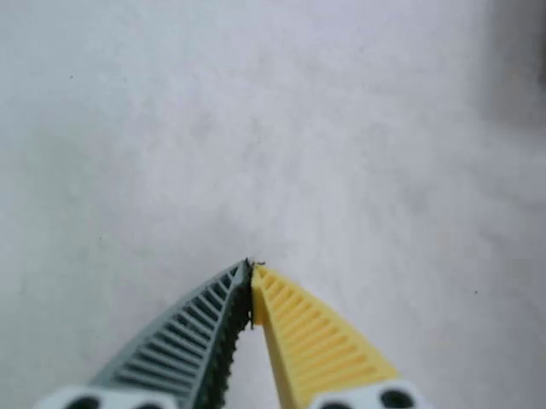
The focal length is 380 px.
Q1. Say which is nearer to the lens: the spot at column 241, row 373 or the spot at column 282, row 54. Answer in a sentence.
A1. Of the spot at column 282, row 54 and the spot at column 241, row 373, the one nearer the lens is the spot at column 241, row 373.

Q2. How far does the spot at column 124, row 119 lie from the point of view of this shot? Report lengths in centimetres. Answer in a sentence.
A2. The spot at column 124, row 119 sits 19.1 centimetres from the camera.

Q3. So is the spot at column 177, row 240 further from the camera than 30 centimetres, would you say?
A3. Nope

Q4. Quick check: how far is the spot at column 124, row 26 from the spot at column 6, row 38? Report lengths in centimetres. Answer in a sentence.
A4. The direct distance between the spot at column 124, row 26 and the spot at column 6, row 38 works out to 7.0 centimetres.

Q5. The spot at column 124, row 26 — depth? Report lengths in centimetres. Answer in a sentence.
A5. The spot at column 124, row 26 has a depth from the camera of 21.1 centimetres.

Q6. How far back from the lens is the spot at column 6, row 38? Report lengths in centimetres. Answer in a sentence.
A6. The distance between the camera and the spot at column 6, row 38 comes out to 21.5 centimetres.

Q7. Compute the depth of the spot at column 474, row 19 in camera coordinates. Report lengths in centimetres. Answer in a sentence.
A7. Seen from the camera, the spot at column 474, row 19 lies at a depth of 19.3 centimetres.

